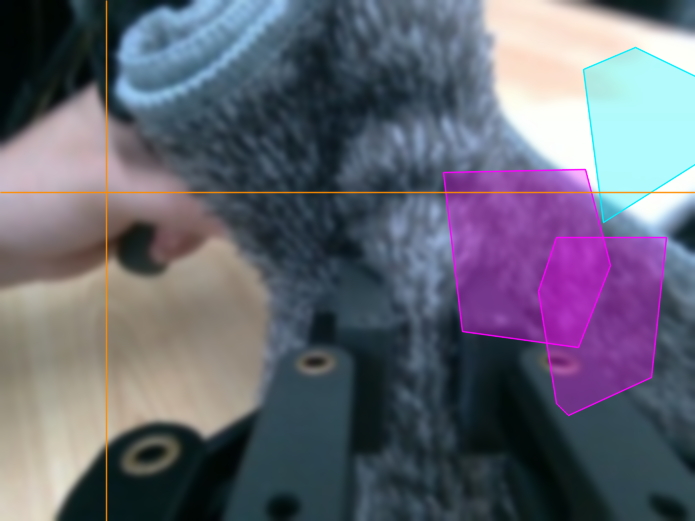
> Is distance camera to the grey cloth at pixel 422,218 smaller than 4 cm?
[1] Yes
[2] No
2
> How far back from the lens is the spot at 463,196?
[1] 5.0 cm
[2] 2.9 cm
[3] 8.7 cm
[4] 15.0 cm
3
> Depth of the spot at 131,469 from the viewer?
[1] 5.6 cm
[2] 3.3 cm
1
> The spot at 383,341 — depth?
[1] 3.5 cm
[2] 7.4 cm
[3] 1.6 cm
2
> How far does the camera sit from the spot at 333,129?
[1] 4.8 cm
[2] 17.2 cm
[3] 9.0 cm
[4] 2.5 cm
3
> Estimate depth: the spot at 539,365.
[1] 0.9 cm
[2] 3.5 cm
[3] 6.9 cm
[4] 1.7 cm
3
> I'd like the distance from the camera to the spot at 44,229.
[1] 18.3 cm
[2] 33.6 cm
1
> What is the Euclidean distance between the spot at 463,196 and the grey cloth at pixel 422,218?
0.9 cm
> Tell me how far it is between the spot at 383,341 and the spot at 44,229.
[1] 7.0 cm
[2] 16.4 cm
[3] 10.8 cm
2
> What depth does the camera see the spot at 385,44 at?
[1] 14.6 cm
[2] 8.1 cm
2
